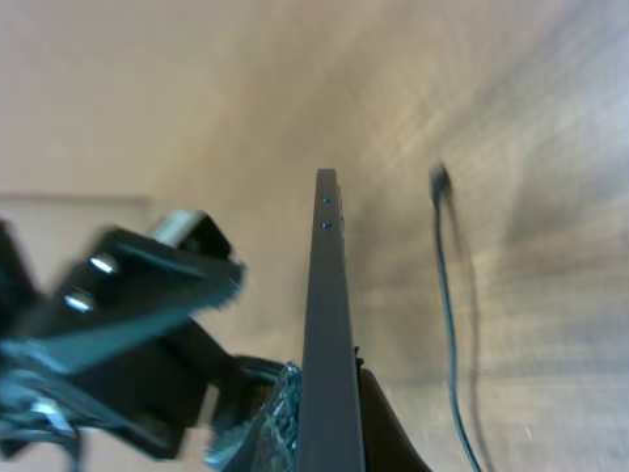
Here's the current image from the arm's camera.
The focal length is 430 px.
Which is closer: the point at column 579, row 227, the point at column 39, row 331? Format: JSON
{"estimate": "point at column 39, row 331"}
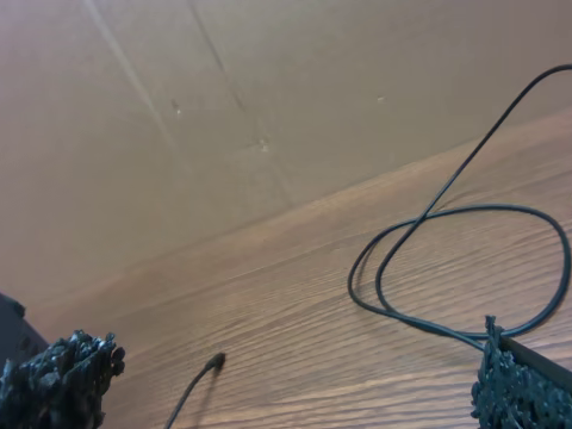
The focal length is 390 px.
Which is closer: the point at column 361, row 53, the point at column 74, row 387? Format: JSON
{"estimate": "point at column 74, row 387"}
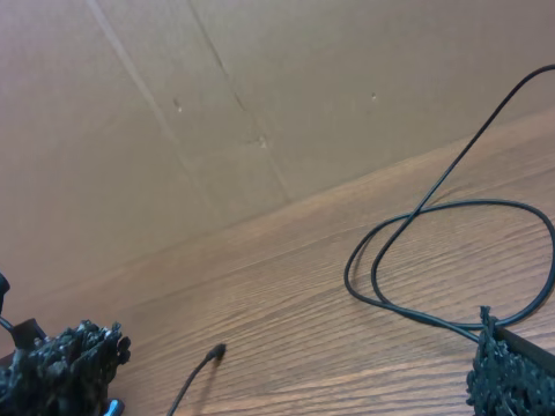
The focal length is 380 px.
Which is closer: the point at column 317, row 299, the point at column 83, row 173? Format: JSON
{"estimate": "point at column 317, row 299"}
